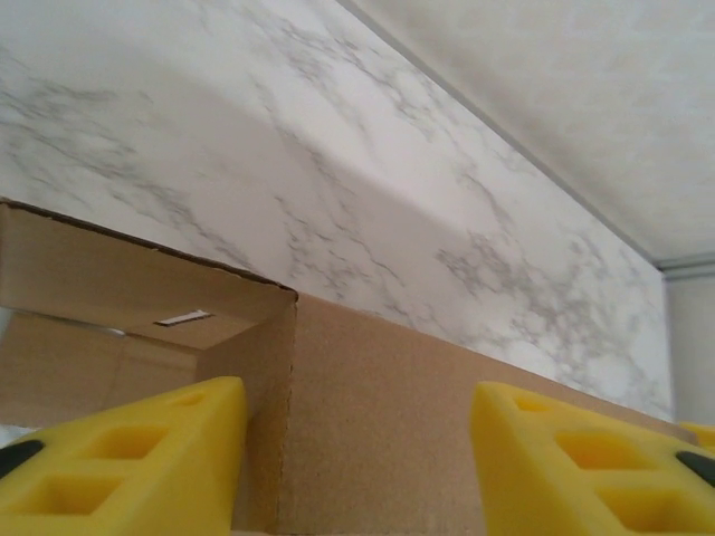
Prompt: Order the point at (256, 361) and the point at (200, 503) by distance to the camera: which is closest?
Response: the point at (200, 503)

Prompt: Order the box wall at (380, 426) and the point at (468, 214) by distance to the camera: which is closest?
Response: the box wall at (380, 426)

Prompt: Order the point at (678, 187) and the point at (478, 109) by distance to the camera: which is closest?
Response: the point at (478, 109)

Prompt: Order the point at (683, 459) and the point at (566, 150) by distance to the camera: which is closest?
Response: the point at (683, 459)

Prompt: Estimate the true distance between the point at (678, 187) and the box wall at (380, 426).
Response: about 0.630 m

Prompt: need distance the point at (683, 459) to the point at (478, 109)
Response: about 0.454 m

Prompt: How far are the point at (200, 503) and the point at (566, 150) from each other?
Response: about 0.567 m

